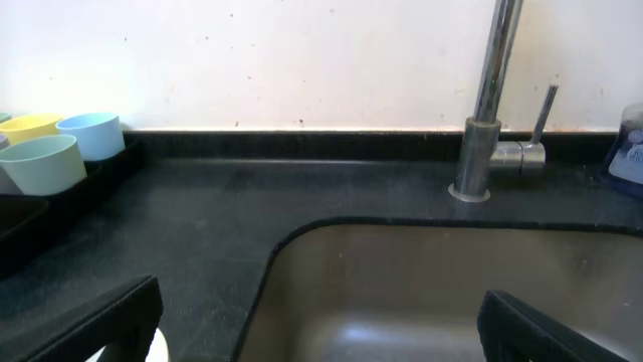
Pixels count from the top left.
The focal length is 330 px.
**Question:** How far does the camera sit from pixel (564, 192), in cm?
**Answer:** about 40.2 cm

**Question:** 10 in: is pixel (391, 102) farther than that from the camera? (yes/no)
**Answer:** yes

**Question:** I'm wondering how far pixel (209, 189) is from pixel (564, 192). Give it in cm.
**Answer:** about 45.2 cm

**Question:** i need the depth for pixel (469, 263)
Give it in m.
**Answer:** about 0.378 m

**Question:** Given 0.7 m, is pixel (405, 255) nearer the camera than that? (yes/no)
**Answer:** yes

